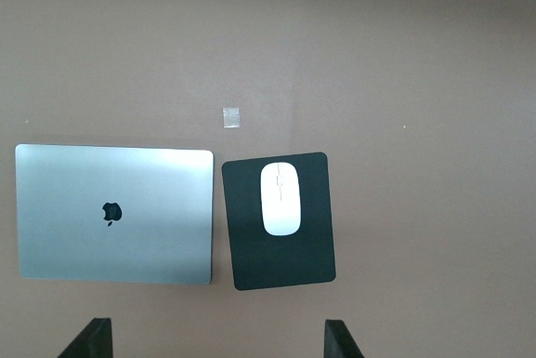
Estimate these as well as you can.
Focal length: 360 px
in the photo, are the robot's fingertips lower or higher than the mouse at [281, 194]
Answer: Lower
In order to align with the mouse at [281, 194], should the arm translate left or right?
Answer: Right
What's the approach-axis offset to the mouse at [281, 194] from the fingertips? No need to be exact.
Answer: About 40 cm
